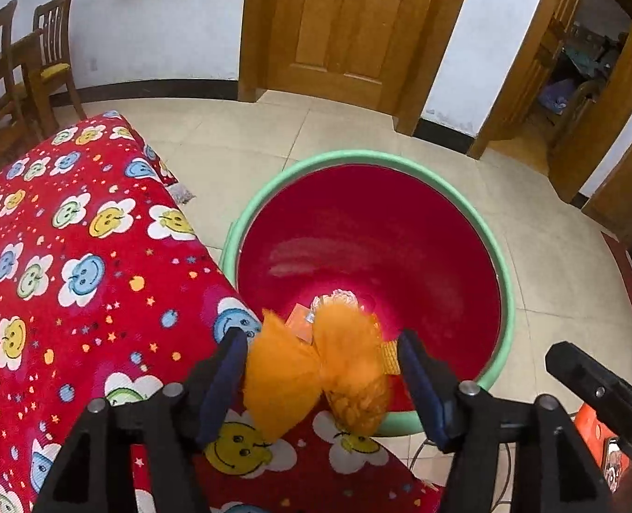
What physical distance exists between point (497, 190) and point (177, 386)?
1.600 meters

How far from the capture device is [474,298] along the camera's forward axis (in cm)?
24.5

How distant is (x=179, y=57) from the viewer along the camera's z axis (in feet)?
3.845

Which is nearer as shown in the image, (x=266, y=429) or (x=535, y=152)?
(x=266, y=429)

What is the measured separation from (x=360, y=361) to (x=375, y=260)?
26.3cm

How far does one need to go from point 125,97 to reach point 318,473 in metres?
2.093

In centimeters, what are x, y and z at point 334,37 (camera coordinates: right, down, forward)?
(8.8, -117.1, 119.6)

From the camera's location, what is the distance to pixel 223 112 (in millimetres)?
1307

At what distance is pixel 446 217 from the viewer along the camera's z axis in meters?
0.271

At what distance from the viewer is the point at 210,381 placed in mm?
78

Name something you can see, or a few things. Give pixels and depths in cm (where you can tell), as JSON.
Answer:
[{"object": "table", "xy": [73, 277]}, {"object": "door", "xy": [352, 25], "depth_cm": 113.0}, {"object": "basin", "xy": [501, 286], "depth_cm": 21.1}, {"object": "chairs", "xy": [6, 77]}, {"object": "peel", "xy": [315, 370], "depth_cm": 11.4}]

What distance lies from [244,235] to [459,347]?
0.725ft

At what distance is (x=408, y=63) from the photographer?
1.243 metres

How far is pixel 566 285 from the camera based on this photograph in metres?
0.954

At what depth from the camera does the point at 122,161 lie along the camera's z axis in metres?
0.192

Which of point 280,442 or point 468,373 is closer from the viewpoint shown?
point 280,442

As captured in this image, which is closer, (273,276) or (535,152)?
(273,276)

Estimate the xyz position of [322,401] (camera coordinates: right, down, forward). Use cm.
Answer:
(0.3, 6.5, 11.7)
